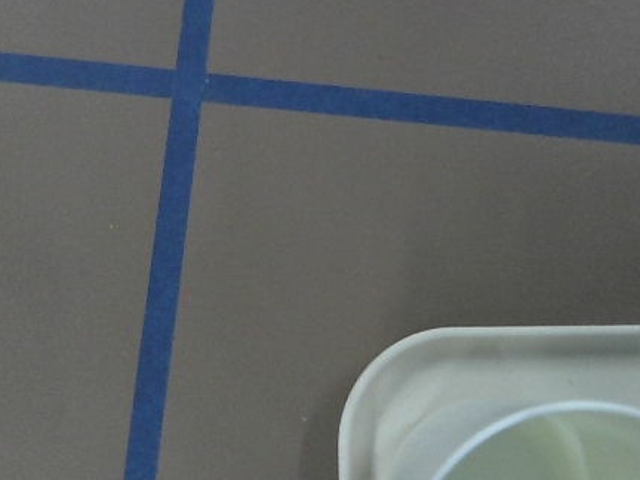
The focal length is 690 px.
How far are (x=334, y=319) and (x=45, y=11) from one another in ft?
0.456

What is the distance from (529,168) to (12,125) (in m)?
0.169

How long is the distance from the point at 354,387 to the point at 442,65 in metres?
0.109

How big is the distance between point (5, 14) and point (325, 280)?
0.138 metres

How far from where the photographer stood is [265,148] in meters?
0.224

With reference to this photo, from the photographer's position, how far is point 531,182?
0.226 m

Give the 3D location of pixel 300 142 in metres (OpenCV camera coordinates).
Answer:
(-0.007, -0.032, 0.225)

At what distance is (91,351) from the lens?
21.5cm

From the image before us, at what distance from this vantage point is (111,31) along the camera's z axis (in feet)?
0.742

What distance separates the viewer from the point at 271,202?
0.222 metres

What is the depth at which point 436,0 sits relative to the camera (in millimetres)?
232

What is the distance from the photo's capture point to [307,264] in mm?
220

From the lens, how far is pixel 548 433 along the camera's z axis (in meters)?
0.215

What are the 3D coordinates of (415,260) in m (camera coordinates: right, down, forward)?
(0.031, 0.006, 0.222)

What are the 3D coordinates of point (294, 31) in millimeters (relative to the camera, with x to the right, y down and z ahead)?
(-9, -69, 229)

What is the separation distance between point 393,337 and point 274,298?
0.130ft

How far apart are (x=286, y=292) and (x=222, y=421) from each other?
44 mm

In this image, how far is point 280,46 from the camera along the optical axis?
8.97 inches
